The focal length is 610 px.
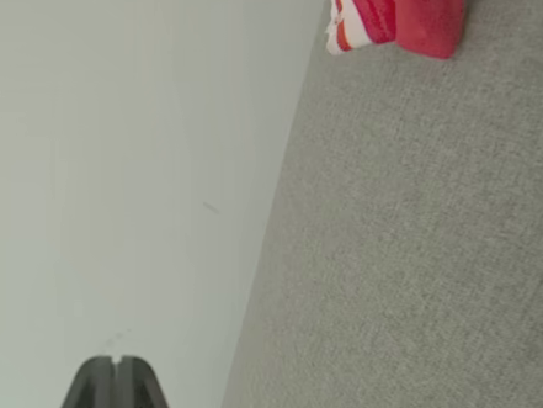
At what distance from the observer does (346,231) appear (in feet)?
1.069

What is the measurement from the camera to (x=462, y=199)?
9.15 inches

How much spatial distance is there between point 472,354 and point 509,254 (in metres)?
0.034

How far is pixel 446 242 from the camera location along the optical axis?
0.238m

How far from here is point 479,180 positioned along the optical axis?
226mm

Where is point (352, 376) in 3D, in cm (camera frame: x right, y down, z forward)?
(3.8, 7.9, 28.8)

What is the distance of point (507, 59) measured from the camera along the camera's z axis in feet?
0.742

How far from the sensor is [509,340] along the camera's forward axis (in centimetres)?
19.8

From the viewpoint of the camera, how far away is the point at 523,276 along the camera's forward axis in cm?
19.8

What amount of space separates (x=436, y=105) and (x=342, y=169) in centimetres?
8.7

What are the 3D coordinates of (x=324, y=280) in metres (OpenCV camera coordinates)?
(0.027, 0.041, 0.338)

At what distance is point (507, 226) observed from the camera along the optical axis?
0.208 m

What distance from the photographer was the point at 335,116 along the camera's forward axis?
14.44 inches

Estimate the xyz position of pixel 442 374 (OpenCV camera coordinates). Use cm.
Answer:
(5.9, 6.0, 22.4)
